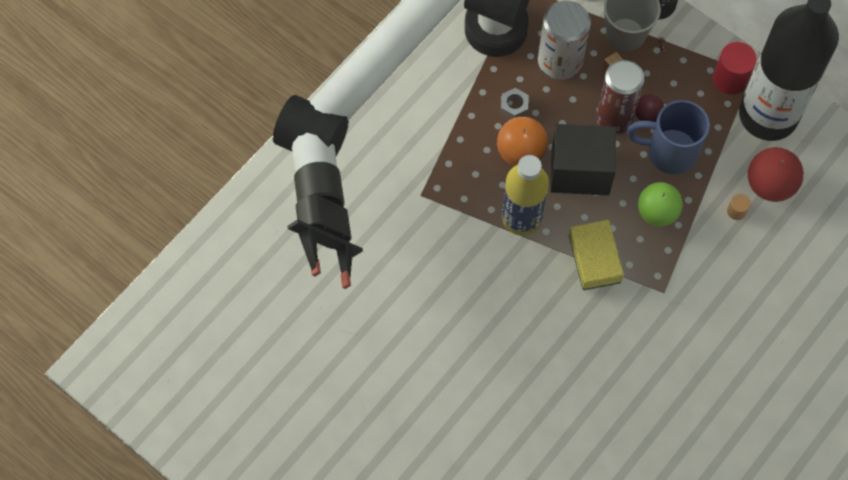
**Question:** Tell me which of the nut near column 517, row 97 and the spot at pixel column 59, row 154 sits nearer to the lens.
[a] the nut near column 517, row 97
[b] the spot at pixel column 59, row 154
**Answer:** a

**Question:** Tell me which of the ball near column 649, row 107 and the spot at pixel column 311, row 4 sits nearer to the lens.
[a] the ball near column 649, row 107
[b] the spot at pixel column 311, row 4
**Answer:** a

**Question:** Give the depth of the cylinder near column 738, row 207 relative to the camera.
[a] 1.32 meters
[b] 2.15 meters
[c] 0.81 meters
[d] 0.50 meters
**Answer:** b

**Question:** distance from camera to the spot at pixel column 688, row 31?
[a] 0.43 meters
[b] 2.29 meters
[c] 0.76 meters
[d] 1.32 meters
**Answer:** b

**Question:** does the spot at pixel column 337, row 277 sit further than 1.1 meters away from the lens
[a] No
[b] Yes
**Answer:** b

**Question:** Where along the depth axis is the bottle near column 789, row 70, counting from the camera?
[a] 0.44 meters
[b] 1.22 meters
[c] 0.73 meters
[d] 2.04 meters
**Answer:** d

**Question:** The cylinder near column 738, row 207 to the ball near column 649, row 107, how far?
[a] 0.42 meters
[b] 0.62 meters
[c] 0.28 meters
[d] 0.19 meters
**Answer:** d

